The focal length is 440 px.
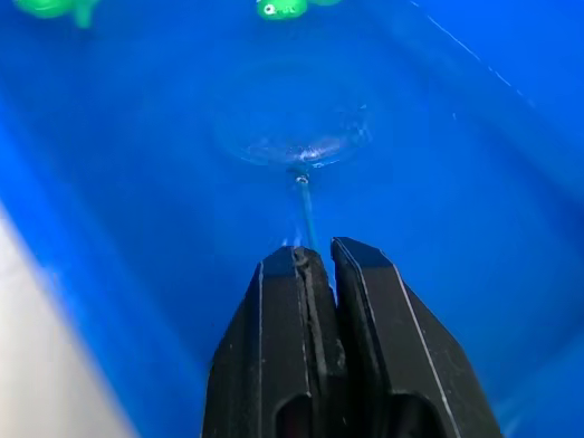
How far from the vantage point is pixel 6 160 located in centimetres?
10.9

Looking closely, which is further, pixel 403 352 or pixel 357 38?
pixel 357 38

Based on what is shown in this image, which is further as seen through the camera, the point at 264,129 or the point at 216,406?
the point at 264,129

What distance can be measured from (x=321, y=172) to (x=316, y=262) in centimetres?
8.5

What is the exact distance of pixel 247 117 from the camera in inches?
6.68

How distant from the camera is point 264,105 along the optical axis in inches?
6.79

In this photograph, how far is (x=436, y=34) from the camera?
0.19 metres

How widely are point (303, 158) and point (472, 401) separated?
4.66 inches

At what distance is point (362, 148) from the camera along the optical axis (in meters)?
0.17

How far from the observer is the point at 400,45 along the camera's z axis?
18.9cm

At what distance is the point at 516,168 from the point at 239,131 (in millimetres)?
106

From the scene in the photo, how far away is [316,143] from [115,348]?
106 millimetres

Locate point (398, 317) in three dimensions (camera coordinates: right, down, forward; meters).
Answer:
(0.016, 0.015, 0.064)

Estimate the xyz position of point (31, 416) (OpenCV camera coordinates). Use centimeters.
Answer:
(-8.7, 6.6, 14.2)

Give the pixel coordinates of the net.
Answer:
(294, 139)

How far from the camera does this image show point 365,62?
18.5cm

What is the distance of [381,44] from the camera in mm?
189

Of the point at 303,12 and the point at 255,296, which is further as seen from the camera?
the point at 303,12
